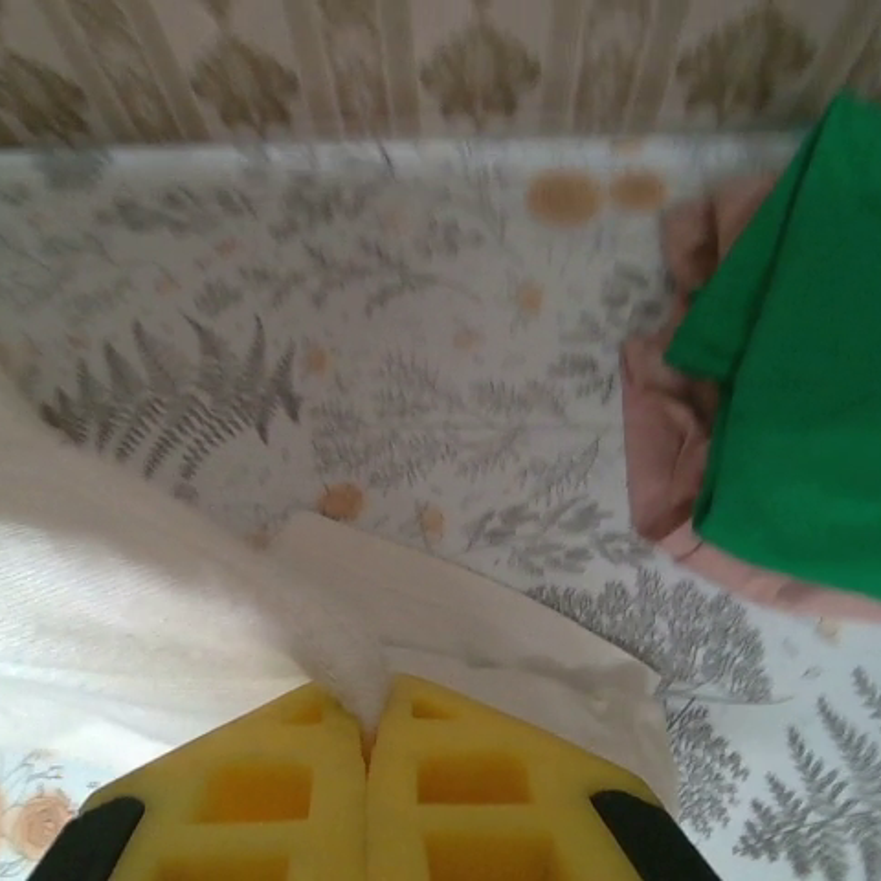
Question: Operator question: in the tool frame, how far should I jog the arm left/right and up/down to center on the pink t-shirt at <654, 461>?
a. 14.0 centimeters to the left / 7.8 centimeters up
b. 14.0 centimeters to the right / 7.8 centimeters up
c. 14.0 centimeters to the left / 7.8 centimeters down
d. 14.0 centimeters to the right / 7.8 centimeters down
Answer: d

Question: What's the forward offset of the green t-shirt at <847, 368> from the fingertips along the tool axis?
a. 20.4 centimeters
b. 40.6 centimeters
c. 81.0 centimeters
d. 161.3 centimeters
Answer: a

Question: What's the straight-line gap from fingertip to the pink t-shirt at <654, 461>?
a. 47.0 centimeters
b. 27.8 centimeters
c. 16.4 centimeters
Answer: b

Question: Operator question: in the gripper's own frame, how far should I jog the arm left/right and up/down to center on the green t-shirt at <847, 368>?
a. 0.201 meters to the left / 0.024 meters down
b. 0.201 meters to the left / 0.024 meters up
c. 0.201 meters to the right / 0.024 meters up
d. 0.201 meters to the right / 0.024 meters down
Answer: d

